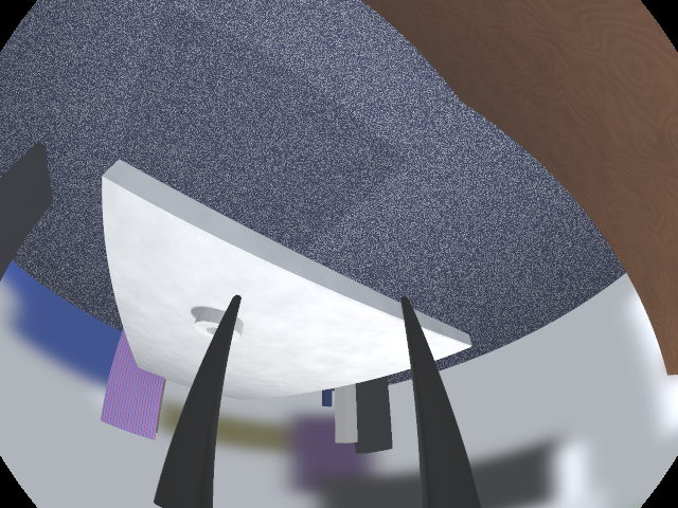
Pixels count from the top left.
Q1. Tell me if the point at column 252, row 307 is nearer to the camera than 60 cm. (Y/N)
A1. Y

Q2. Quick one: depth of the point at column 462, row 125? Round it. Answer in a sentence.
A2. The distance from the camera to the point at column 462, row 125 comes out to 85 cm.

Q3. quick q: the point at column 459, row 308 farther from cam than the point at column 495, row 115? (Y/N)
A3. Y

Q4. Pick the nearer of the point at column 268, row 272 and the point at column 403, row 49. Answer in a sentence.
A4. Comparing the point at column 268, row 272 and the point at column 403, row 49, the smaller distance from the camera belongs to the point at column 268, row 272.

